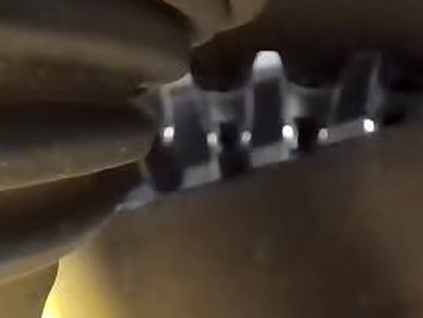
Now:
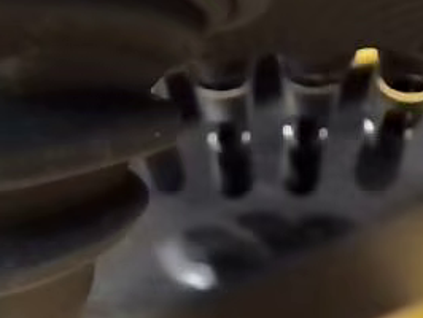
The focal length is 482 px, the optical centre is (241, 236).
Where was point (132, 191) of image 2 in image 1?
on the gripper
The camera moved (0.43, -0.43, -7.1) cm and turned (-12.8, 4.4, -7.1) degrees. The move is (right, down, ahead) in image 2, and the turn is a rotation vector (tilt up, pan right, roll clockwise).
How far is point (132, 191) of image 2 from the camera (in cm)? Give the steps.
Match in image 1: it moves with the camera, so can't triangulate
Depth by eye ~ 6.8 cm
